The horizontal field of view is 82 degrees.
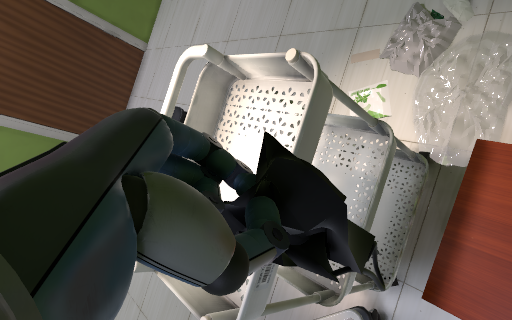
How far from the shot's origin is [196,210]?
83 mm

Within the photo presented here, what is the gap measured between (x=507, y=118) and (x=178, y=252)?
958 mm

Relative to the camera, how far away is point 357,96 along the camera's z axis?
104.3 cm

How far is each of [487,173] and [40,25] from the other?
2.478 meters

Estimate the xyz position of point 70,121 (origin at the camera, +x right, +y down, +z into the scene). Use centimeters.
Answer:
(-136.8, -28.4, 216.4)

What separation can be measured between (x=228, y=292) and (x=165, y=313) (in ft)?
5.431

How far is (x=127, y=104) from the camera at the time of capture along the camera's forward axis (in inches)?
95.11

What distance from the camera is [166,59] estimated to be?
213.8cm

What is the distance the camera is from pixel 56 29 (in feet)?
6.531

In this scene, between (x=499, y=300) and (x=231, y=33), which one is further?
(x=231, y=33)

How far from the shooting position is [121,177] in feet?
0.250

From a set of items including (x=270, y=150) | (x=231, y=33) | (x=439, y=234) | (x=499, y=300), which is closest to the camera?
(x=270, y=150)

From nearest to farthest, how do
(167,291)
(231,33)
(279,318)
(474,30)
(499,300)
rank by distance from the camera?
(499,300) → (474,30) → (279,318) → (167,291) → (231,33)

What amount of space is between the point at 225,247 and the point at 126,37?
262.1cm

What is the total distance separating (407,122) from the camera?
916 millimetres

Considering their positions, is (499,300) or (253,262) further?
(499,300)

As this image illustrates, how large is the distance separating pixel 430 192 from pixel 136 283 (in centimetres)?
164.3

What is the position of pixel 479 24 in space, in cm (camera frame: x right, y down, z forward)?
(64.2, -38.9, 84.4)

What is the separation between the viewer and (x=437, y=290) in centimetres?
48.6

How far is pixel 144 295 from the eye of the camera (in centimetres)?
166.3

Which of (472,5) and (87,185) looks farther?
(472,5)

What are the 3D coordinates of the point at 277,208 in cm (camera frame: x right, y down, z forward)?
(1.0, 2.3, 13.9)

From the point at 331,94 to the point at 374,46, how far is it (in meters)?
0.804
